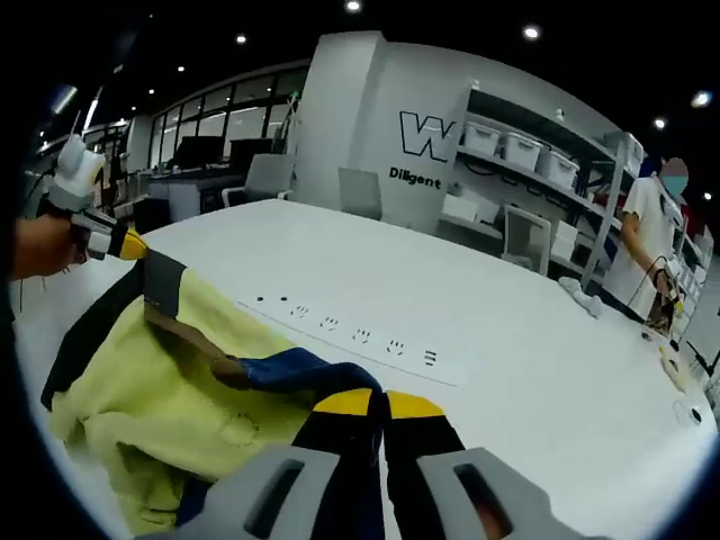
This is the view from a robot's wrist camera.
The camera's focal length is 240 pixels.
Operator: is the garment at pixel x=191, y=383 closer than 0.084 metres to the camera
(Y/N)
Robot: N
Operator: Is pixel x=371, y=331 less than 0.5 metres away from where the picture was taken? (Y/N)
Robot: Y
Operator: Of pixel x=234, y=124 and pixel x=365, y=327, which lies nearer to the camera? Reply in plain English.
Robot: It's pixel x=365, y=327.
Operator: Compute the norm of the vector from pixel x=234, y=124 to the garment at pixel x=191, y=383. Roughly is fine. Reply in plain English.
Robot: Looks like 4.39 metres.
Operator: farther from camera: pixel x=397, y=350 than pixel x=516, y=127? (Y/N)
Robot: N
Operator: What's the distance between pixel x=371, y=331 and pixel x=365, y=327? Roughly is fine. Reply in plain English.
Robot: Just about 0.01 metres.
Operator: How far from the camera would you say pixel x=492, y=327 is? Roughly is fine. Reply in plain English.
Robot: The camera is 0.34 metres from pixel x=492, y=327.
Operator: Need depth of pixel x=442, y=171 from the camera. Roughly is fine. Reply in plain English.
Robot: The camera is 2.10 metres from pixel x=442, y=171.
